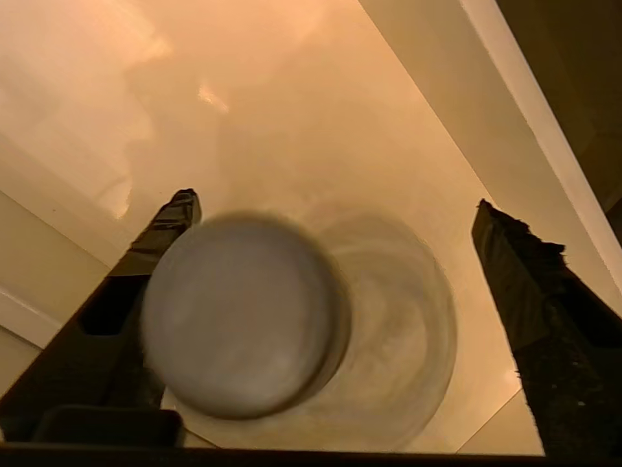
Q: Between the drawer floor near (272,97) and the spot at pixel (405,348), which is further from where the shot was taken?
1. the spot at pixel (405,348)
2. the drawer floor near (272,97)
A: 1.
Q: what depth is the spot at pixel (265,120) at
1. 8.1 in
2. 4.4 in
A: 1.
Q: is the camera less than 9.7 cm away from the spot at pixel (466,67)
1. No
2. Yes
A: 1.
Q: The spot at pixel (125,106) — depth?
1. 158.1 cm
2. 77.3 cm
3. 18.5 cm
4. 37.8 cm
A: 3.
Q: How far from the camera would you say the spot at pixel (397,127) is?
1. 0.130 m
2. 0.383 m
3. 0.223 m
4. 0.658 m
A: 3.
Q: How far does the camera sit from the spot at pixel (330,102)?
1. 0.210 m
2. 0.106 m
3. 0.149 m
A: 1.
